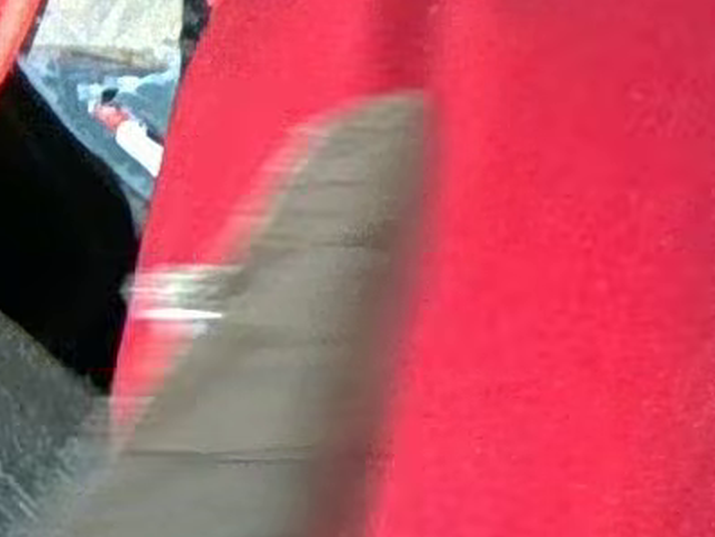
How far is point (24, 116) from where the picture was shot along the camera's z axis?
0.694 metres

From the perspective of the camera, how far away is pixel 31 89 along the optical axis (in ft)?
2.255

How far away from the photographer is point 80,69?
616 mm

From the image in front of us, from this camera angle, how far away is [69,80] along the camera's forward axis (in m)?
0.641
